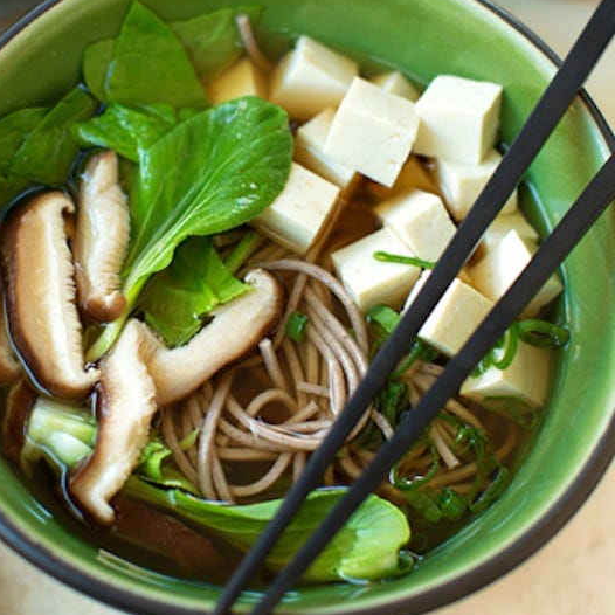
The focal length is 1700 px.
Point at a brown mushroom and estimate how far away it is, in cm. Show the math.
Position in the image: (43, 297)
Opposite edges: (29, 201), (64, 400)
Size in pixels = √((64 − 29)² + (400 − 201)²) = 202 px
Physical size ≈ 4.8 cm
Depth = focal length × physical size ÷ size in pixels = 1700 × 4.8 ÷ 202 = 40.4 cm
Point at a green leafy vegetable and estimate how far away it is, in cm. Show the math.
Position in the image: (233, 522)
Opposite edges: (26, 430), (401, 564)
Size in pixels = √((401 − 26)² + (564 − 430)²) = 398 px
Physical size ≈ 9.1 cm
Depth = focal length × physical size ÷ size in pixels = 1700 × 9.1 ÷ 398 = 38.9 cm
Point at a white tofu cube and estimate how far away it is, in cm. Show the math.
Position in the image: (373, 131)
Opposite edges: (359, 76), (382, 185)
Size in pixels = √((382 − 359)² + (185 − 76)²) = 111 px
Physical size ≈ 2.7 cm
Depth = focal length × physical size ÷ size in pixels = 1700 × 2.7 ÷ 111 = 41.4 cm
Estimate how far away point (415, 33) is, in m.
0.421
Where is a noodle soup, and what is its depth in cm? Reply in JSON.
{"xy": [237, 296], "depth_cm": 41.1}
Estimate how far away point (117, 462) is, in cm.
39.1
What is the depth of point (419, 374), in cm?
41.0
